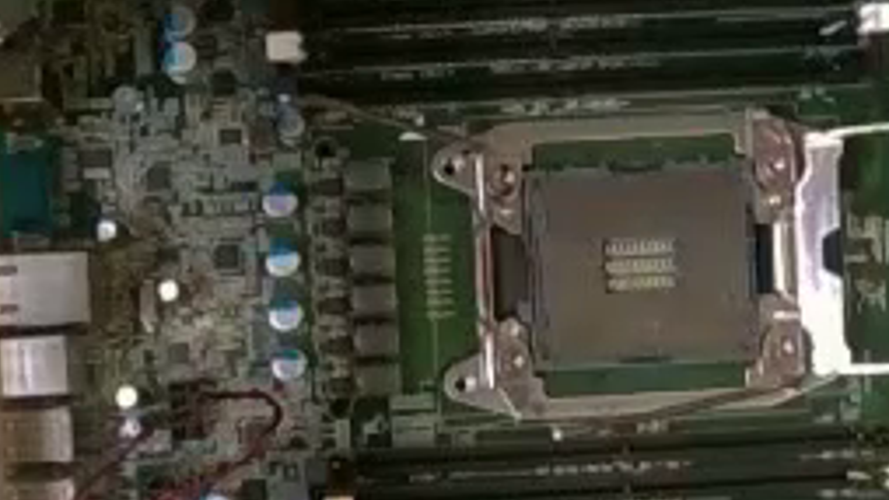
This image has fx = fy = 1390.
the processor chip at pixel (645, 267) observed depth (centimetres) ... 35.5
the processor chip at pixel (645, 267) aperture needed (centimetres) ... 5.7
